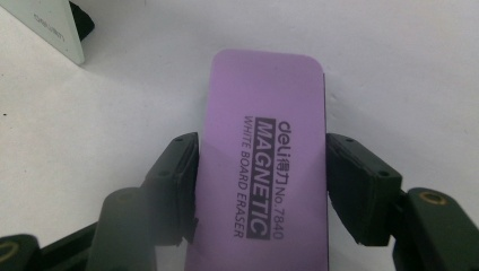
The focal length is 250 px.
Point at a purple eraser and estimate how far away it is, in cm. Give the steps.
Pixel: (261, 229)
Endpoints: (200, 160), (324, 160)
Size in the image = 324 − 200 = 124 px
Real size ≈ 4.1 cm
Depth = focal length × real size ÷ size in the image = 250 × 4.1 ÷ 124 = 8.3 cm
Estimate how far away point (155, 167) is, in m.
0.07
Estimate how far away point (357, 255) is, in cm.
11.4
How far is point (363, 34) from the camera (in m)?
0.15
